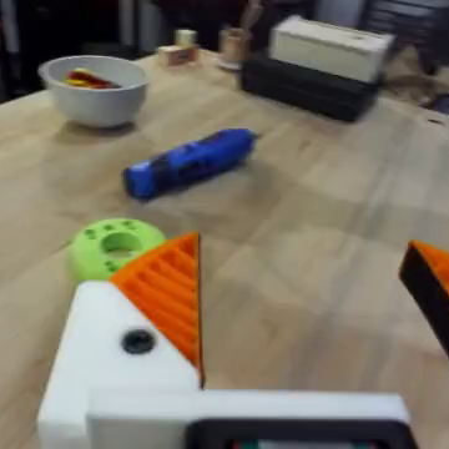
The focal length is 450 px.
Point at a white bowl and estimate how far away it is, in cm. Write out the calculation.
Pixel: (105, 107)
Opposite edges: (50, 91), (145, 91)
Apparent size = 145 - 50 = 95 px
True size ≈ 12.6 cm
Depth = focal length · true size / apparent size = 450 · 12.6 / 95 = 59.7 cm
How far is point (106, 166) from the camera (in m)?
0.573
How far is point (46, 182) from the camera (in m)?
0.529
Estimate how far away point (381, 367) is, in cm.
36.1
